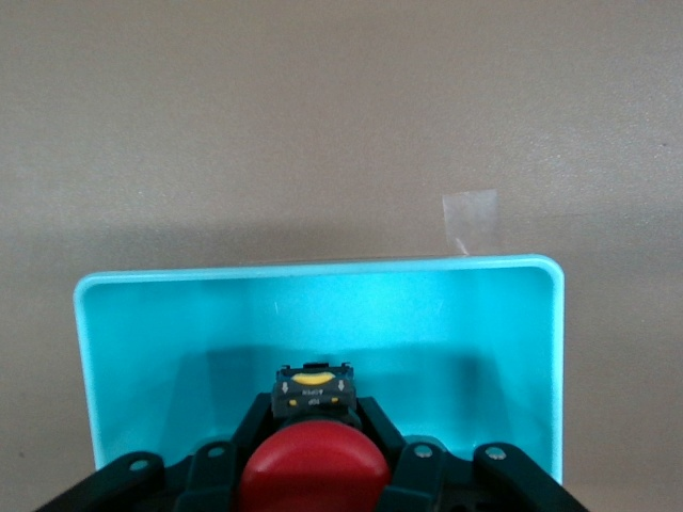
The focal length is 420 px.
> Give the depth of the red button seen at (314, 472) relative to the camera. Answer in centimetres. Round it. Say it as you would aloud.
ten centimetres
> Let me know the depth of pixel (645, 32). Answer in centimetres. Round it. Say it as you would aloud.
seventeen centimetres
> Along the viewing direction, how far away is pixel (106, 86)? Answer in centimetres. Round it. Say it as you would aloud.
nineteen centimetres
> Quick one: depth of pixel (72, 448)? Answer in centimetres. Round it. Say it as you would aloud.
twenty-one centimetres
> I want to know how far pixel (15, 150) is from the camera. Answer in centimetres. Round it. Say it as you would aloud.
nineteen centimetres
> Please report the distance between the lens and pixel (109, 18). Answer in centimetres. Round it. Say it as you would aloud.
eighteen centimetres
> Quick one: depth of pixel (398, 246)? Answer in centimetres. Round it. Say it as you would aloud.
nineteen centimetres
> How far away does pixel (580, 346) sit from the point where this was shot? Answer in centimetres. Round it. Say it as you would aloud.
nineteen centimetres
